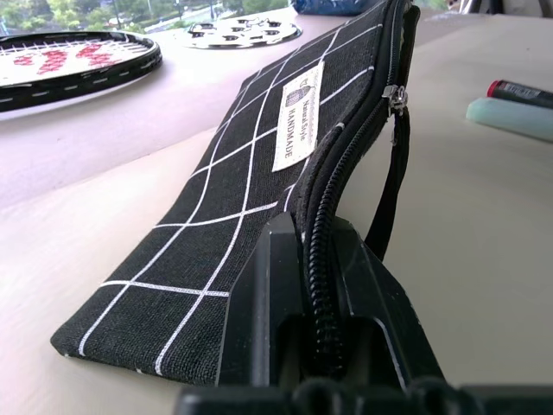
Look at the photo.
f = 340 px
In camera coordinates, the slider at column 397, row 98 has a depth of 109mm.
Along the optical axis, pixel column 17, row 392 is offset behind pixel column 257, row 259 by 34mm.
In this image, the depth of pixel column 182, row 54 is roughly 413mm.
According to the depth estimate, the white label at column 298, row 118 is 151mm from the camera.
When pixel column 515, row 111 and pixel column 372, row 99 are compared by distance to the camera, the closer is pixel column 372, row 99.
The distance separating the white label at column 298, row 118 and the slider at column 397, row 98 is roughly 51mm.
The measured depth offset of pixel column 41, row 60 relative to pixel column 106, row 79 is 53mm.
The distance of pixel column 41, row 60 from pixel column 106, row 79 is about 114mm.
